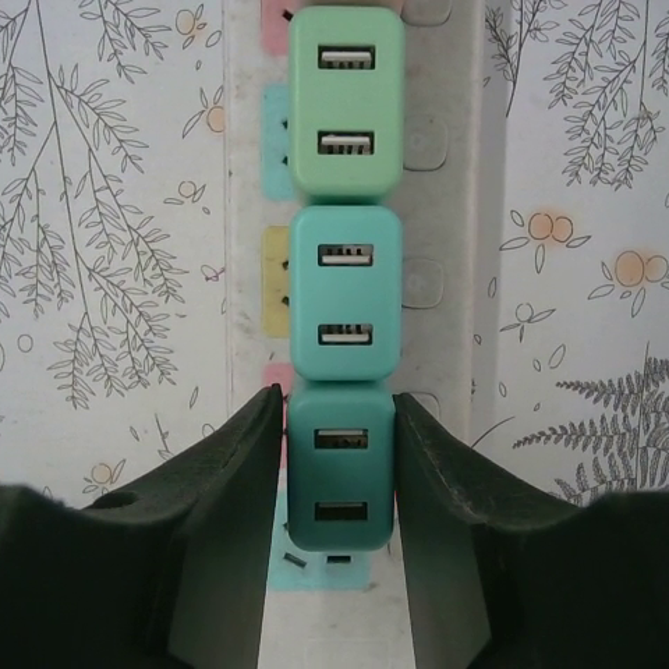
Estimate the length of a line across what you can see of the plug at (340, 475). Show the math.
Physical size ~ 4.0 cm
Edges: (340, 383), (340, 551)
Size in the image = 551 - 383 = 168 px
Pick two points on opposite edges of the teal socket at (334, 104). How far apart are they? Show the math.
Physical size ~ 2.5 cm
Edges: (290, 104), (403, 104)
Size in the image = 403 - 290 = 113 px
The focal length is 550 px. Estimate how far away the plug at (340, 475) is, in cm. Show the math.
Depth = focal length * physical size / size in the image = 550 * 4.0 / 168 = 13.1 cm
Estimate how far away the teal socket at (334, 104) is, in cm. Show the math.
Depth = focal length * physical size / size in the image = 550 * 2.5 / 113 = 12.2 cm
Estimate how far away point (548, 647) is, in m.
0.045
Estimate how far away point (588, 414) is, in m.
0.206
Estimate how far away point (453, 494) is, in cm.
7.8
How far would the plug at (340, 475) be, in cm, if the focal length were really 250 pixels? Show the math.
Depth = focal length * physical size / size in the image = 250 * 4.0 / 168 = 6.0 cm
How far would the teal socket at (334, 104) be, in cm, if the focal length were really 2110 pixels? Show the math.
Depth = focal length * physical size / size in the image = 2110 * 2.5 / 113 = 46.7 cm
